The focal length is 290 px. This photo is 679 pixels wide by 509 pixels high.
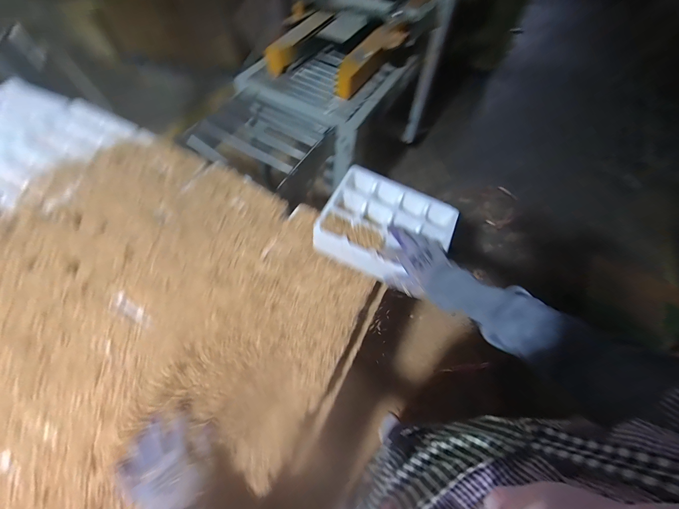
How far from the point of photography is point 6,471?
42.6cm

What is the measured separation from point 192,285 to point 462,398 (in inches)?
41.72

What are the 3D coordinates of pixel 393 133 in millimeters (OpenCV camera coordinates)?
(322, -727, 1740)

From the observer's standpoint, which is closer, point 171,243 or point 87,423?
point 87,423

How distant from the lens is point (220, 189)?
695mm

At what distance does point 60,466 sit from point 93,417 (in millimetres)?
66

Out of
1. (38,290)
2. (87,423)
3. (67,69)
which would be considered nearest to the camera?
(87,423)

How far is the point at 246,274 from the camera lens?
58.7cm

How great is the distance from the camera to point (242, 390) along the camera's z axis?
1.561 ft

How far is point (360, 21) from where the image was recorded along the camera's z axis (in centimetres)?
101.2

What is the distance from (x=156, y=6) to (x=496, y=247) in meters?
2.519

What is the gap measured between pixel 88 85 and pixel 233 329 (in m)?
1.080

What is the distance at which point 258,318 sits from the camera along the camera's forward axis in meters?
0.542

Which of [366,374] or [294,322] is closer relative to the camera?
[294,322]

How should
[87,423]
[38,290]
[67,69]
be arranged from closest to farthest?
[87,423], [38,290], [67,69]

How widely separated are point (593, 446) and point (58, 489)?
644mm

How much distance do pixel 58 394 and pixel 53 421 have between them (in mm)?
40

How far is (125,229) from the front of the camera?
61.7cm

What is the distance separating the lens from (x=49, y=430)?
45.1 cm

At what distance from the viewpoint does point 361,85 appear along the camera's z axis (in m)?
1.031

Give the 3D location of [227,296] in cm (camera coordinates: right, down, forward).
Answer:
(-21.7, 8.1, 55.9)

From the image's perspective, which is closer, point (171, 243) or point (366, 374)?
point (171, 243)

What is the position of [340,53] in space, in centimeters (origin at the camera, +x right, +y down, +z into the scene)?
(0.6, -80.1, 115.0)
